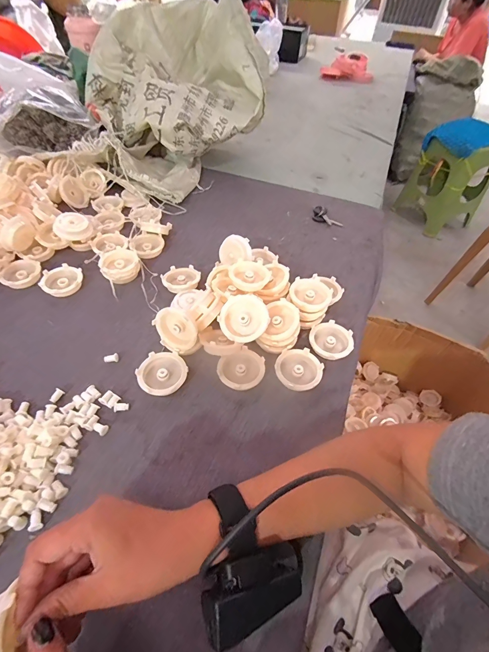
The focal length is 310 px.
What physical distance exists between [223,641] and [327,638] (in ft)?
0.733

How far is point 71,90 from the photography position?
84.5 cm

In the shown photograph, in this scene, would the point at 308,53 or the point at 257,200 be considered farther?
the point at 308,53

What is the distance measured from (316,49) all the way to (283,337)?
193.2 centimetres

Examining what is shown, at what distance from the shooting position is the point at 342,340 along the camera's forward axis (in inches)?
17.48

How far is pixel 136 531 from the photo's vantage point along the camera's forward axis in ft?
0.721

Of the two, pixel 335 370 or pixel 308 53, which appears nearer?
pixel 335 370

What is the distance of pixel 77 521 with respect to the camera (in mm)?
211

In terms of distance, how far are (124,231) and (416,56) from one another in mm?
2614

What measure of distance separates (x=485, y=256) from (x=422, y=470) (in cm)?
179.3

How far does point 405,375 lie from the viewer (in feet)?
3.348

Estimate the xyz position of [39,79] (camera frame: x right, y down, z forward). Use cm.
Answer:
(-52.7, -63.0, 80.1)

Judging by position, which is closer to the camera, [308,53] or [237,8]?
[237,8]

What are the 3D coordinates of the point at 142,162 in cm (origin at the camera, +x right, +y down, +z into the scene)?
(-22.6, -36.3, 69.3)

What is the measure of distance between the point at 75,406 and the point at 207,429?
15.3cm

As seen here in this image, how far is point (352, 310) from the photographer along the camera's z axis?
1.585 feet

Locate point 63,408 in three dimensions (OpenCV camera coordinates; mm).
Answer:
(-206, 93, 356)

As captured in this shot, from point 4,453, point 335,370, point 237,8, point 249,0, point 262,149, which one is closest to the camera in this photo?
point 4,453

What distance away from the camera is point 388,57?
1.724 m

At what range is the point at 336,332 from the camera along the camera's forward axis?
44.8 cm

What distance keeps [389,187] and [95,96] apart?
1944 millimetres

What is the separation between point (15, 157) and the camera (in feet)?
2.031

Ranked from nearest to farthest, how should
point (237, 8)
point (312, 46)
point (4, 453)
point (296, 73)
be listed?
point (4, 453) → point (237, 8) → point (296, 73) → point (312, 46)
